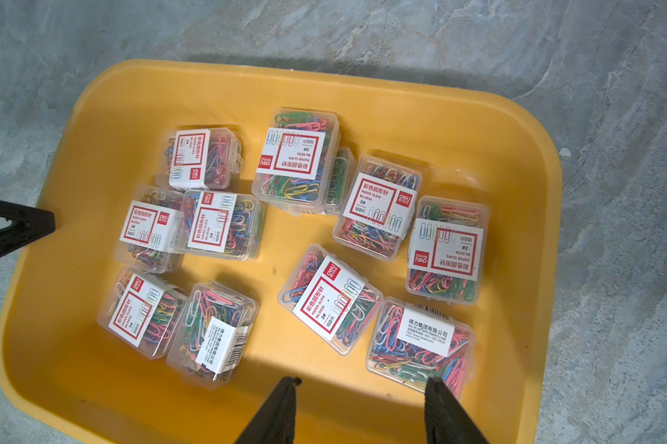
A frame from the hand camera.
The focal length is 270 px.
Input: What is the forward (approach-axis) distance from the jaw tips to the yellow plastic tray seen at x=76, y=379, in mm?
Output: About 85 mm, forward only.
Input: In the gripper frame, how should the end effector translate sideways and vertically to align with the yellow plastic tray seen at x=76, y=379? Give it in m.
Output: The alignment correction needed for the yellow plastic tray seen at x=76, y=379 in the gripper's own frame is 0.227 m to the left and 0.104 m down.
